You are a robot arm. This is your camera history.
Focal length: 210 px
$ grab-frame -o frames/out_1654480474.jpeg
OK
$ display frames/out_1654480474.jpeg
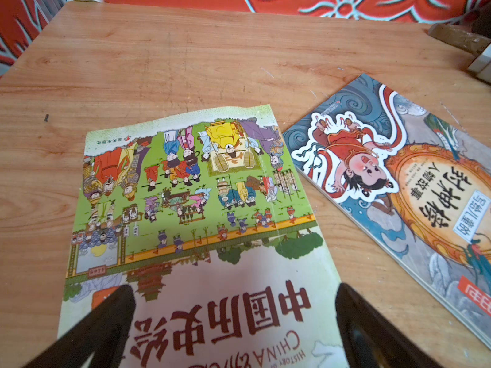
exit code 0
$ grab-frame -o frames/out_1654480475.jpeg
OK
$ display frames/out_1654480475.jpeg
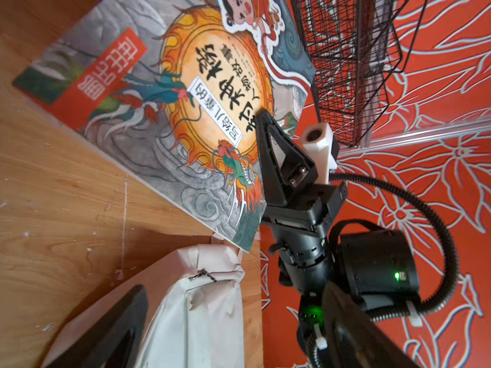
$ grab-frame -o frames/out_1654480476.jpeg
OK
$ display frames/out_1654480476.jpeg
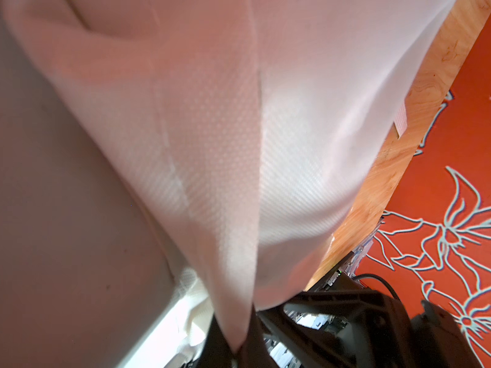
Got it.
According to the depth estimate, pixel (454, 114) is 54 centimetres from the camera.
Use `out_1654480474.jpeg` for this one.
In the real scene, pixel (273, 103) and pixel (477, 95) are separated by 27 centimetres, point to point.
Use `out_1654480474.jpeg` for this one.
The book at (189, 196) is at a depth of 17 centimetres.
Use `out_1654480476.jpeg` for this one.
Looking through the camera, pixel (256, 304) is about 13 centimetres away.
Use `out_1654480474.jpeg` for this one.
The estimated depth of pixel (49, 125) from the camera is 20 centimetres.
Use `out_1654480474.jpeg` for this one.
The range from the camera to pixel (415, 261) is 17 centimetres.
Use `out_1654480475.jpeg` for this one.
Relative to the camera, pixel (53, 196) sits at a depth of 22 centimetres.
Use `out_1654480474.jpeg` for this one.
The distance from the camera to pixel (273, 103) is 24 centimetres.
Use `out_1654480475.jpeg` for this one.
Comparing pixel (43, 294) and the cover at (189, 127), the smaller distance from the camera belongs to the cover at (189, 127).
